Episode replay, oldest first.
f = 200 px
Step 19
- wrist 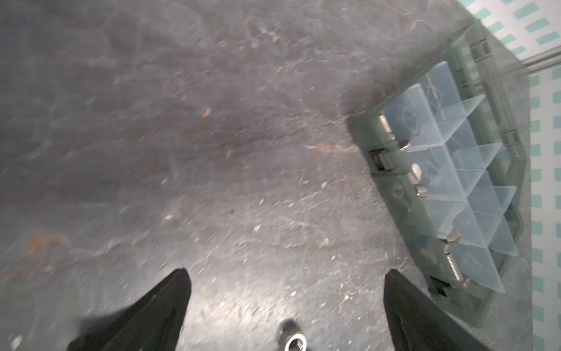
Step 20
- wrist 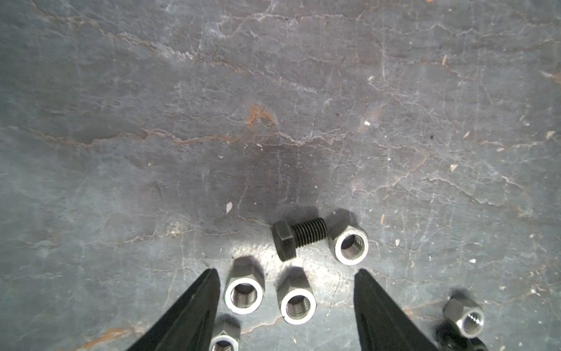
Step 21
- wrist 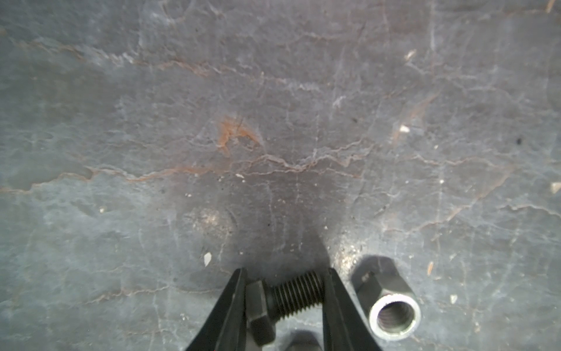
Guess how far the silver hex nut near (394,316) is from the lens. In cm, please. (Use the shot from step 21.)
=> 9.3
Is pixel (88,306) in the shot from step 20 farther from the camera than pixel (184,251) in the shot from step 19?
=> no
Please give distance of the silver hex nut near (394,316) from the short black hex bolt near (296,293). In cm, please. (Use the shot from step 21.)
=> 4.9
